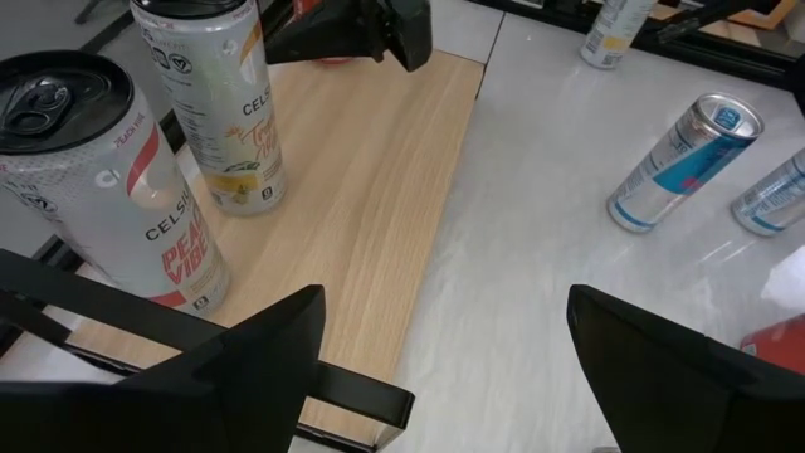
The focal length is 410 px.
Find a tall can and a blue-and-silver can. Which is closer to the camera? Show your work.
Tall can: pixel (91, 171), depth ≈ 14.3 cm
Blue-and-silver can: pixel (717, 130), depth ≈ 30.7 cm
Compare the depths: 14.3 < 30.7
Answer: tall can
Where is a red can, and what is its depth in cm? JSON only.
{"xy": [775, 344], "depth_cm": 31.8}
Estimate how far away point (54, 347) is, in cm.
27.8
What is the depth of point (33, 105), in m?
0.139
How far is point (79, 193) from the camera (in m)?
0.147
